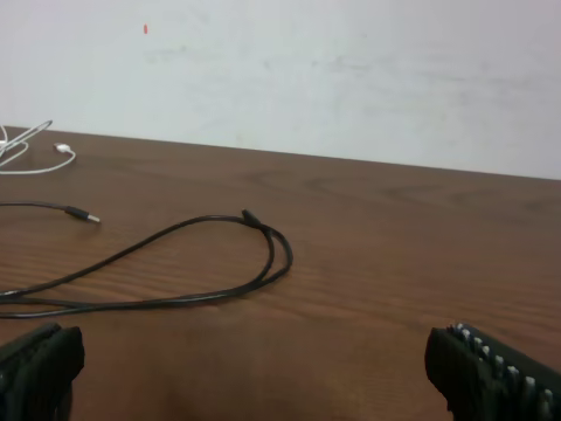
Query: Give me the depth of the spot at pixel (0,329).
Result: The spot at pixel (0,329) sits about 0.27 m away.
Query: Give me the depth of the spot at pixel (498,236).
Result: The spot at pixel (498,236) sits about 0.47 m away.
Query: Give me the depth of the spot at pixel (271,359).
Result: The spot at pixel (271,359) sits about 0.28 m away.
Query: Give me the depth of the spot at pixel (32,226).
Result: The spot at pixel (32,226) sits about 0.38 m away.
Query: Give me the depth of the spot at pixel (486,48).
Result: The spot at pixel (486,48) sits about 0.54 m away.
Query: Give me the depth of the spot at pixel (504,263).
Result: The spot at pixel (504,263) sits about 0.42 m away.
